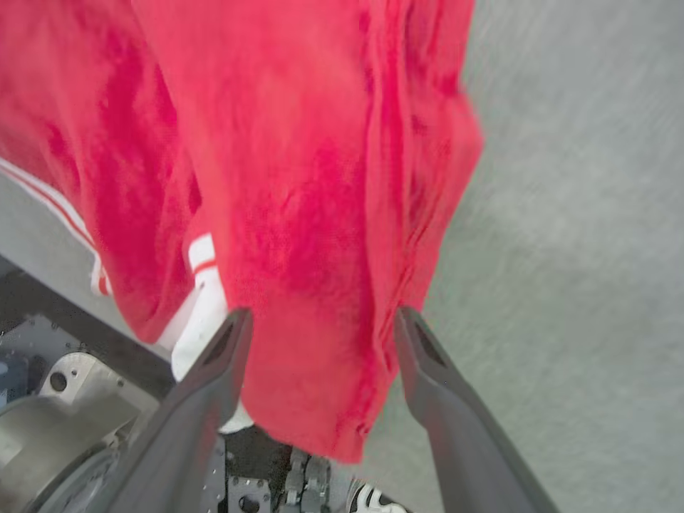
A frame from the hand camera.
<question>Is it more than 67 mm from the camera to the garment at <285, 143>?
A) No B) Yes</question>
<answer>B</answer>
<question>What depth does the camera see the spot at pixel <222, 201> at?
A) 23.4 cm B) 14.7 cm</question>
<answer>B</answer>
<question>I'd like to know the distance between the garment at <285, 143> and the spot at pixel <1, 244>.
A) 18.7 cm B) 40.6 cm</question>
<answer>A</answer>
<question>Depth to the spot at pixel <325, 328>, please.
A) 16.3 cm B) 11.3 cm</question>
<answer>A</answer>
